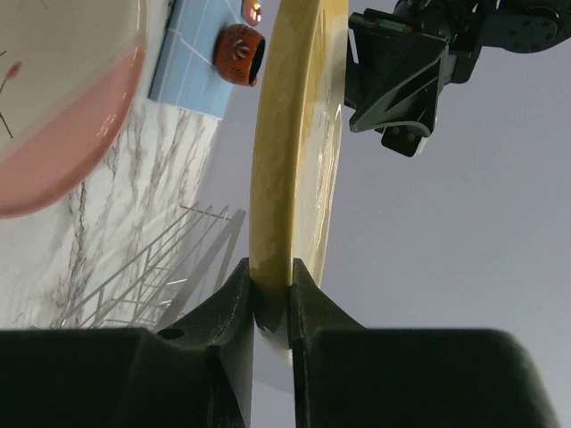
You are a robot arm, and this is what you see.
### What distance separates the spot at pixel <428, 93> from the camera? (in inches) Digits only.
10.8

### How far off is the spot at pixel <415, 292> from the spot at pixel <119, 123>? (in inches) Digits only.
25.4

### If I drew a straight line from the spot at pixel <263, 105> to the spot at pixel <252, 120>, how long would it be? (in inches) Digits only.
24.3

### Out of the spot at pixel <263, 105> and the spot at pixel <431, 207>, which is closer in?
spot at pixel <263, 105>

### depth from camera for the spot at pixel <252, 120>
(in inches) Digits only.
27.5

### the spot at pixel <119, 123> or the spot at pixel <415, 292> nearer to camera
spot at pixel <119, 123>

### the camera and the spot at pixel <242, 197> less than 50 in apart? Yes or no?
yes

